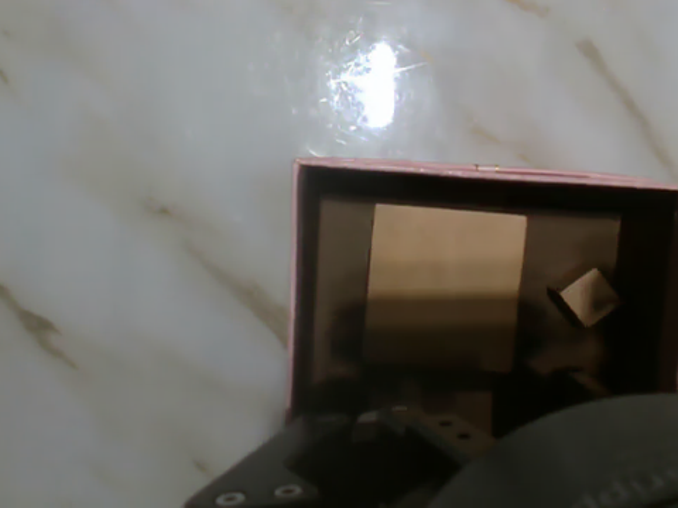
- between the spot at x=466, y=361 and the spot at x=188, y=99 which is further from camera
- The spot at x=188, y=99, I'd say.
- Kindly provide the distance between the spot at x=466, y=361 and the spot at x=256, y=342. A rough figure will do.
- I'd say 11 cm.
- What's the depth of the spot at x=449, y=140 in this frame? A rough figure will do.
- Somewhere near 30 cm.
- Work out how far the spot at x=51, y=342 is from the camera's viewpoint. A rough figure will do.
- About 31 cm from the camera.
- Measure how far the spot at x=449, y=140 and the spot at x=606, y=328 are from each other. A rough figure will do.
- Close to 12 cm.
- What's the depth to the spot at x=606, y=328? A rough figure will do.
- I'd say 30 cm.
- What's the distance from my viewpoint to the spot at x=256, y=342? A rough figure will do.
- I'd say 31 cm.
